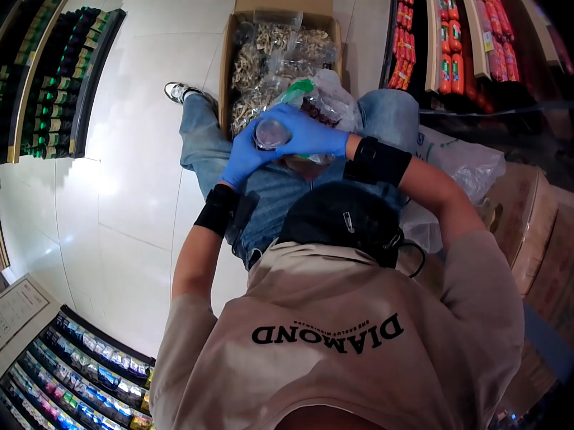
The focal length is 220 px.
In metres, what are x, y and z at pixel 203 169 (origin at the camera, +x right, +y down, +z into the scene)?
(-0.217, -0.119, 0.541)

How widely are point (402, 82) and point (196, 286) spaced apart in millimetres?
1076

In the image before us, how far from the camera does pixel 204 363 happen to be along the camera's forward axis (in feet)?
0.653

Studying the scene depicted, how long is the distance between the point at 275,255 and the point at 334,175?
0.226 metres

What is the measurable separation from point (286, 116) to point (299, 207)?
18.5cm

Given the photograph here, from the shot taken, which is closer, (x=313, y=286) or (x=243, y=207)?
(x=313, y=286)

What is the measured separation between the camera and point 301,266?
1.211ft

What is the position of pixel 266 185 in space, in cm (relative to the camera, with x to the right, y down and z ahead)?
(-4.6, -6.8, 50.4)

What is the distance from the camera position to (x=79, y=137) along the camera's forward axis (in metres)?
0.844

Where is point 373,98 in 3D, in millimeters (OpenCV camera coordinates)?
(243, -320, 514)

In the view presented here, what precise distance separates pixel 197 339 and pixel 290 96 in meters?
0.513

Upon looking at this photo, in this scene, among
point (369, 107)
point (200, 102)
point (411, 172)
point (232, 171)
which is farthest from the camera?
point (200, 102)

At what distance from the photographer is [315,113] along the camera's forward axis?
56.6 centimetres

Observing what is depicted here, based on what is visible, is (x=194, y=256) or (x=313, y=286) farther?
(x=194, y=256)

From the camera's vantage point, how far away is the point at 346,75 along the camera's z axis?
2.938 ft

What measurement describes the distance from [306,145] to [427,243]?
42.3 centimetres

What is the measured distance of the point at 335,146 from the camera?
38.5 centimetres

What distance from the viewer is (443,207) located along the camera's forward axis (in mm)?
302

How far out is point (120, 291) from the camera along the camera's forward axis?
116.5 cm

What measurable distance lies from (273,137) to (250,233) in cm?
22.5

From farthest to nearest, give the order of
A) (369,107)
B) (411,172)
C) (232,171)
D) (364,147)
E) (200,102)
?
(200,102), (369,107), (232,171), (364,147), (411,172)

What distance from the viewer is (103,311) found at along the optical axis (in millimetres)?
1248

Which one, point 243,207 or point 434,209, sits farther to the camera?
point 243,207
